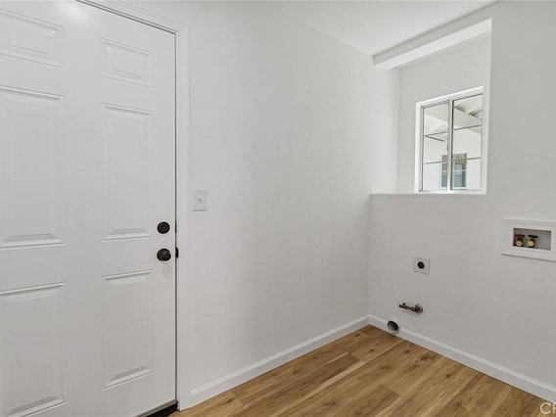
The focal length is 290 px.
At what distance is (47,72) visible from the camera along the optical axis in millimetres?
1306

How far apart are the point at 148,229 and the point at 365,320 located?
2.11 m

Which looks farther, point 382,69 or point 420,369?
point 382,69

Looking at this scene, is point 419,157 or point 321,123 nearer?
point 321,123

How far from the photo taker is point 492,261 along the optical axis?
1.94 metres

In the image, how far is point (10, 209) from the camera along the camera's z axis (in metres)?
1.26

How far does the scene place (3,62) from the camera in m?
1.23

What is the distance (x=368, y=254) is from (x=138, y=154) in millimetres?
2114

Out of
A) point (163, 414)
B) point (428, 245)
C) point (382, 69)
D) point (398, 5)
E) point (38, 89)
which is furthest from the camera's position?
point (382, 69)

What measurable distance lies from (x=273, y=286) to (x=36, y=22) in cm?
185

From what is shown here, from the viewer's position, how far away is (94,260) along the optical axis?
144cm

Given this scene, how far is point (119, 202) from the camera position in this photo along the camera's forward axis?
4.92ft

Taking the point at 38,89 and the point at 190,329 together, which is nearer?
the point at 38,89

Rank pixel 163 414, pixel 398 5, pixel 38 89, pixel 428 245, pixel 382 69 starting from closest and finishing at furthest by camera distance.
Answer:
pixel 38 89 < pixel 163 414 < pixel 398 5 < pixel 428 245 < pixel 382 69

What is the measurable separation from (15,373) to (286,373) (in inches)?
57.5

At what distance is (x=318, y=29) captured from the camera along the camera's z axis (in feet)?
7.42

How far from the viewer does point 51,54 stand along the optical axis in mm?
1314

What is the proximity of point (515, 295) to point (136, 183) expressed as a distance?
2.40 m

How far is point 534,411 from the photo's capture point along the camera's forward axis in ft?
5.29

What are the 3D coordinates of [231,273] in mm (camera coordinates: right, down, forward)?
(-293, 416, 1873)

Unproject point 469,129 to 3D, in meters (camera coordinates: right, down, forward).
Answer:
(1.75, -0.72, 2.60)

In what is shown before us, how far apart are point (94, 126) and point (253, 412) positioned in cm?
173

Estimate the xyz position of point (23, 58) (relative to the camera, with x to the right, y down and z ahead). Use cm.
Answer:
(-106, -63, 126)
